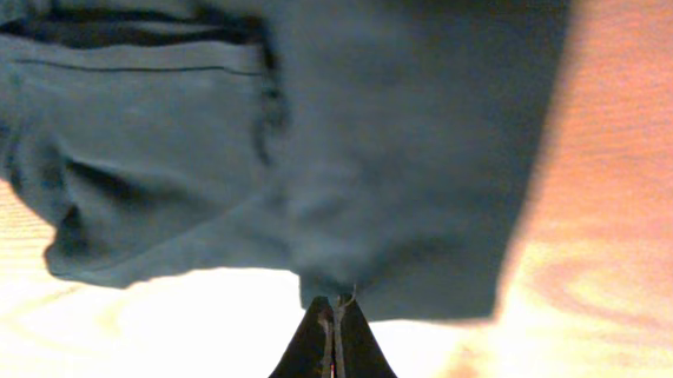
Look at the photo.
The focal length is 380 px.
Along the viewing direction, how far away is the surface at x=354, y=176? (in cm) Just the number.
18.7

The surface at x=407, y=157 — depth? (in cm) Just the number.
18.3

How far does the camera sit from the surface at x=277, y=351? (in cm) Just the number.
29.3

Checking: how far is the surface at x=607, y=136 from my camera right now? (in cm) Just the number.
20.2

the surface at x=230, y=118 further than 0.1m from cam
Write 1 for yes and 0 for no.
1

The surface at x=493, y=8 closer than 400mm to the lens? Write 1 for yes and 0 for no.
1

